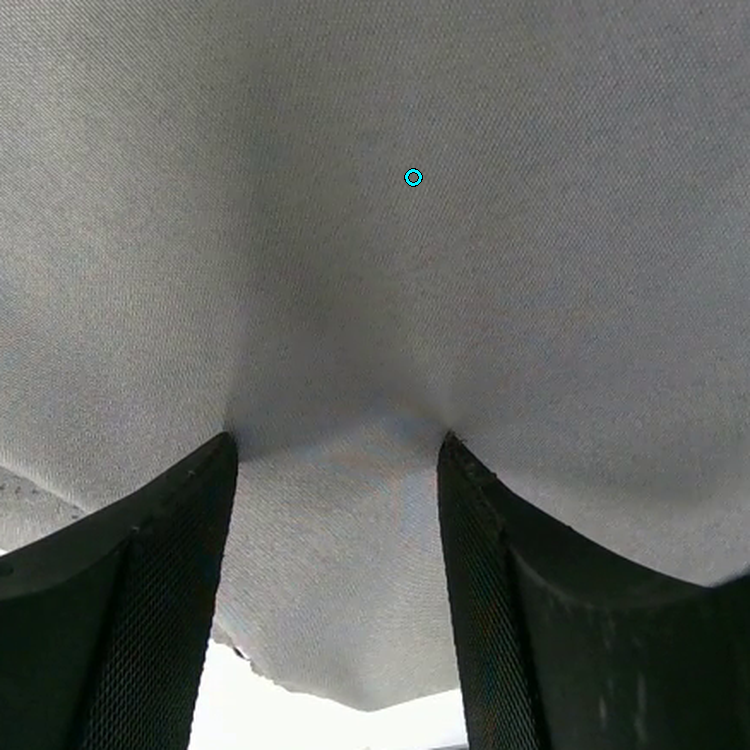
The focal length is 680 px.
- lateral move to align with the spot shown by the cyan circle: 1.5 centimetres right
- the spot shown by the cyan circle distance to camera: 10.8 centimetres
